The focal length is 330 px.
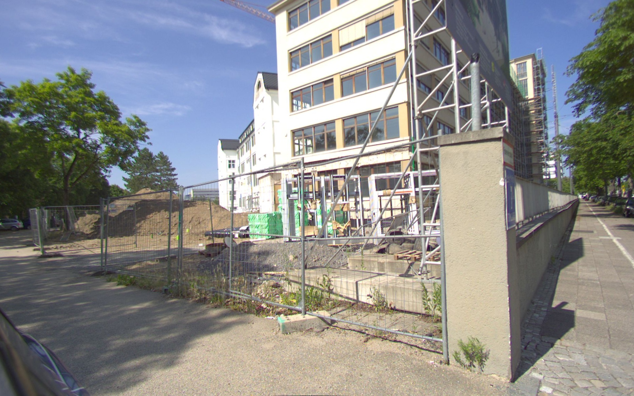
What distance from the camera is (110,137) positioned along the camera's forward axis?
21738 millimetres

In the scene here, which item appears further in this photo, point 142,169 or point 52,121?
point 142,169

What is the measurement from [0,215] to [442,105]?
57.5 metres

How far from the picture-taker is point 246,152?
250ft

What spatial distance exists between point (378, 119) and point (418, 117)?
0.60m

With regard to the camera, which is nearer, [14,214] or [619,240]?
[619,240]

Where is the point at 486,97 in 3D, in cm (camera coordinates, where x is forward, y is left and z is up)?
(285, -151, 83)

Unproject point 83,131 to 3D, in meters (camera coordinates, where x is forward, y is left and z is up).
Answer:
(26.15, 18.16, 5.01)

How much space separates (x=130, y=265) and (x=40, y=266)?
4.02 metres

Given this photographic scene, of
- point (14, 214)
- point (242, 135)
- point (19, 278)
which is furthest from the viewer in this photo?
point (242, 135)

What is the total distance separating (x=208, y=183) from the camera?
5.76m

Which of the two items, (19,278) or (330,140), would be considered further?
(330,140)

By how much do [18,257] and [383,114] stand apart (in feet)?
55.2

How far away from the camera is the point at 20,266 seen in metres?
11.2

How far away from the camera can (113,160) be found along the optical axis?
2198cm

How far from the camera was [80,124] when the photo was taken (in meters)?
26.3

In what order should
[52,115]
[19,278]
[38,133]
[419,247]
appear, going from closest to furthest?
[419,247], [19,278], [38,133], [52,115]

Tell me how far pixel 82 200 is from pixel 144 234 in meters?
58.0

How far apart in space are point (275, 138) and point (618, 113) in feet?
111

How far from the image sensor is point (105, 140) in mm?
21700

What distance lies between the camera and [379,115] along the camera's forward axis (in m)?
4.91

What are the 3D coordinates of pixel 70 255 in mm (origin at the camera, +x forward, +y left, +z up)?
(14169, 10376, -2466)

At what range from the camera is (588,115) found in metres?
21.1
